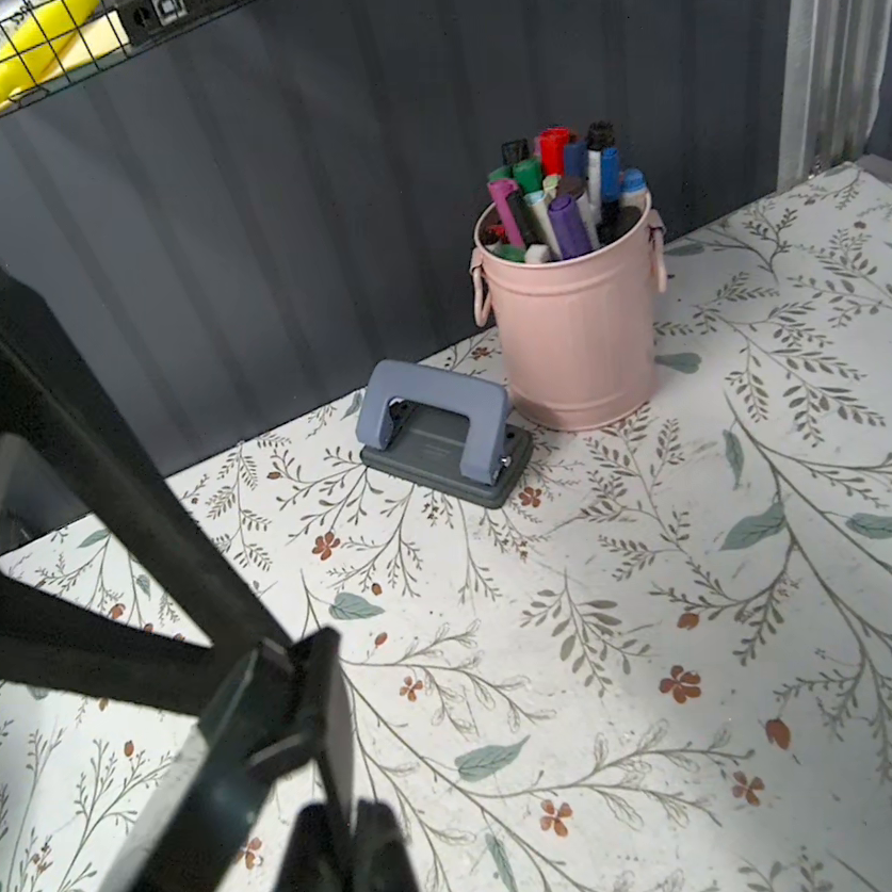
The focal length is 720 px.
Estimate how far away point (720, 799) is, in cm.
28.5
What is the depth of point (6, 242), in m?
0.48
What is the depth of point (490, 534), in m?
0.41
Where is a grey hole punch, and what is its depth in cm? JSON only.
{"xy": [437, 437], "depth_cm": 45.4}
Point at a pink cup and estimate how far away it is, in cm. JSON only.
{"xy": [572, 308], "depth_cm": 38.7}
